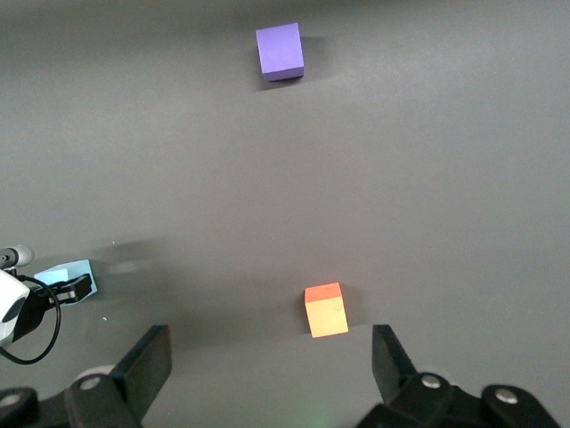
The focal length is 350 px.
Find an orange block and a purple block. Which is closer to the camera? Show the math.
Orange block: at (326, 310), depth ≈ 57.7 cm
Purple block: at (280, 51), depth ≈ 50.4 cm
Compare the depths: 50.4 < 57.7
Answer: purple block
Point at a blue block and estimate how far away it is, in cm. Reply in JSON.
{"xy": [69, 276], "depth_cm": 59.1}
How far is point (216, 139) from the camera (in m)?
0.577
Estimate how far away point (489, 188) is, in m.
0.570
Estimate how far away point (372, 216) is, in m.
0.589
